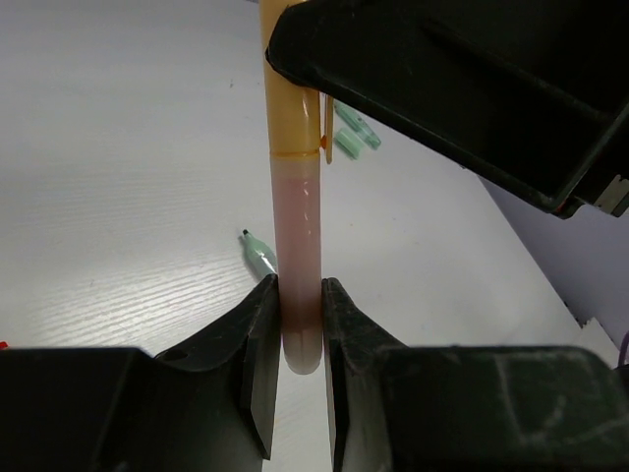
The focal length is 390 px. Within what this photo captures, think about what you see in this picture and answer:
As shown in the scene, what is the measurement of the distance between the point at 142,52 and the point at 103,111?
0.11 metres

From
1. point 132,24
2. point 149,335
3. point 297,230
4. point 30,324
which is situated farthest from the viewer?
point 132,24

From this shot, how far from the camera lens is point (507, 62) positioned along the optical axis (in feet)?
0.29

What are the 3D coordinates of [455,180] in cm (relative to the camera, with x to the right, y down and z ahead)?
(24.1, -10.7, 66.9)

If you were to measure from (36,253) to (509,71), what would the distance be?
0.993 feet

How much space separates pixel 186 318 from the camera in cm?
30.0

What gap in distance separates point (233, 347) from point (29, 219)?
0.27 meters

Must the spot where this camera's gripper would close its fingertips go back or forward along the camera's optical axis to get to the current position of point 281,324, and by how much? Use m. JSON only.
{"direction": "back", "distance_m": 0.055}

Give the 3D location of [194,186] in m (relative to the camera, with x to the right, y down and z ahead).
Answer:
(-0.117, -0.053, 0.365)

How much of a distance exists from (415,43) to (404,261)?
408mm

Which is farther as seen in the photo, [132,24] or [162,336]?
[132,24]

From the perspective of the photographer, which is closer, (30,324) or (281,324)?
(281,324)

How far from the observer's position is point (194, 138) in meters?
0.39

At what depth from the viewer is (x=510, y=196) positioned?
2.448ft

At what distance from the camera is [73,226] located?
11.32 inches

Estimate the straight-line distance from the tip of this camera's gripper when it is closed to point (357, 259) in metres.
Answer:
0.29

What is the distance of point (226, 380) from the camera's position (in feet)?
0.14

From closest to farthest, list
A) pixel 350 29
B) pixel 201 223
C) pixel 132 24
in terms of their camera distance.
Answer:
pixel 350 29, pixel 201 223, pixel 132 24

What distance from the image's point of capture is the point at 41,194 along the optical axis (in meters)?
0.29

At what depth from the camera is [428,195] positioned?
23.24 inches

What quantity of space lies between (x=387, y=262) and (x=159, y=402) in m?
0.44

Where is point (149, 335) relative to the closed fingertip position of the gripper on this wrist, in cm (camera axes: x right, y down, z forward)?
(-11.6, 5.2, 12.9)

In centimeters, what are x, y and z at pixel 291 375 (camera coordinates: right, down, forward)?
(-0.7, 3.5, 10.1)

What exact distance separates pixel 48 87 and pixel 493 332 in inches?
22.16

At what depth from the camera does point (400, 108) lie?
0.09 m

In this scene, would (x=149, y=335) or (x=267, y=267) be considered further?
(x=267, y=267)

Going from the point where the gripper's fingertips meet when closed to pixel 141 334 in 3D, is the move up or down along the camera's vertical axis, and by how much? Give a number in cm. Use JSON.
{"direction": "down", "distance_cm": 5.1}
